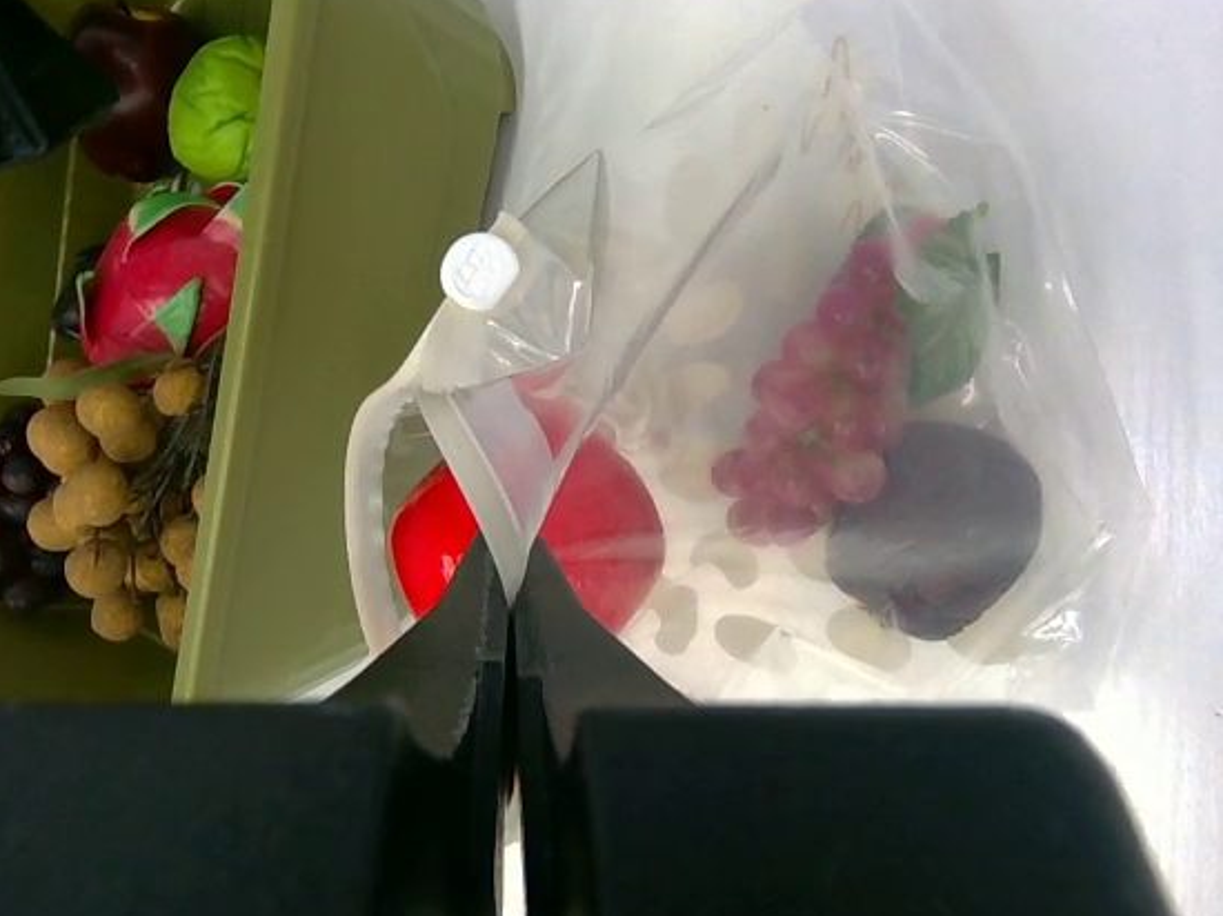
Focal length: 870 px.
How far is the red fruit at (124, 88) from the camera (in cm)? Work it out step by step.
True size: about 8.1 cm
Edge pixels: (107, 171), (142, 10)
Size in pixels = sqrt((142 - 107)^2 + (171 - 10)^2) = 165 px
Depth = focal length * true size / size in pixels = 870 * 8.1 / 165 = 42.7 cm
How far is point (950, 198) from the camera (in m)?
0.308
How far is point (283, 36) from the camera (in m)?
0.252
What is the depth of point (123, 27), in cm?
41.1
